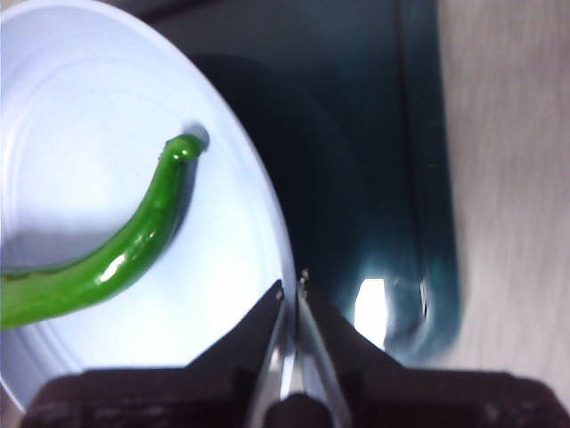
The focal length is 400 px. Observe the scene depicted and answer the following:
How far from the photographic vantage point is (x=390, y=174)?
0.157 m

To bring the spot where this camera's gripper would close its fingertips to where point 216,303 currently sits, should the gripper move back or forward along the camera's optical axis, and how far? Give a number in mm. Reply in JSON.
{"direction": "forward", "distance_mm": 28}

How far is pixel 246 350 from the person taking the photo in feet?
0.282

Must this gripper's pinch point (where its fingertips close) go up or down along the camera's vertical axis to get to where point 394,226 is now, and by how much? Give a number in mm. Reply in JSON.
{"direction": "up", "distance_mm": 20}

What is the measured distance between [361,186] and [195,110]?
0.230 ft

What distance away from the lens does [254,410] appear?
7.6cm

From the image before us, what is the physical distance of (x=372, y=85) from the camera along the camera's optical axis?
0.154 m

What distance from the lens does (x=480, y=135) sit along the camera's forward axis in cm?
14.5

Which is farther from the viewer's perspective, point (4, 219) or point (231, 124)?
point (4, 219)

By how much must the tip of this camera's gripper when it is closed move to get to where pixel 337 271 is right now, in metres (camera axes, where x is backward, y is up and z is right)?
(-0.036, 0.001, 0.019)

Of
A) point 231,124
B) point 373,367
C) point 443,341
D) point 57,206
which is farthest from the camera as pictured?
point 57,206

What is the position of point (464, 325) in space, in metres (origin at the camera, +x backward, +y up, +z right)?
(-0.157, -0.044, 0.067)

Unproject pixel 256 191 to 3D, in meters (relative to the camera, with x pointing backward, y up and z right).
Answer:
(-0.142, 0.008, -0.013)

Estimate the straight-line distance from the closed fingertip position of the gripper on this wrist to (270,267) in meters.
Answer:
0.017

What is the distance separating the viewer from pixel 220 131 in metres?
0.144

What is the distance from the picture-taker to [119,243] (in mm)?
157

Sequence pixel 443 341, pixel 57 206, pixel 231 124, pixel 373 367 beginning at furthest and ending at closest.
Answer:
1. pixel 57 206
2. pixel 443 341
3. pixel 231 124
4. pixel 373 367

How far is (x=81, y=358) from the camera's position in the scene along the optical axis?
20.0 cm

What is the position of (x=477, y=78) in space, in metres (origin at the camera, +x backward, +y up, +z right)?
(-0.143, 0.047, 0.066)

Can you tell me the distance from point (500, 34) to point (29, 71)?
0.180 metres

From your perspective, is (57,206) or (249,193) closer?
(249,193)

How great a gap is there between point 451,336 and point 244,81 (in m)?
0.135

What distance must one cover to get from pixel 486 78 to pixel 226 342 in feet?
0.408

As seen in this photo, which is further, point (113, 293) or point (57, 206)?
point (57, 206)

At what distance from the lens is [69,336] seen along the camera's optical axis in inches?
7.92

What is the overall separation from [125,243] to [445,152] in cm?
12.6

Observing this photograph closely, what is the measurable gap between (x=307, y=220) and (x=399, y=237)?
39 mm
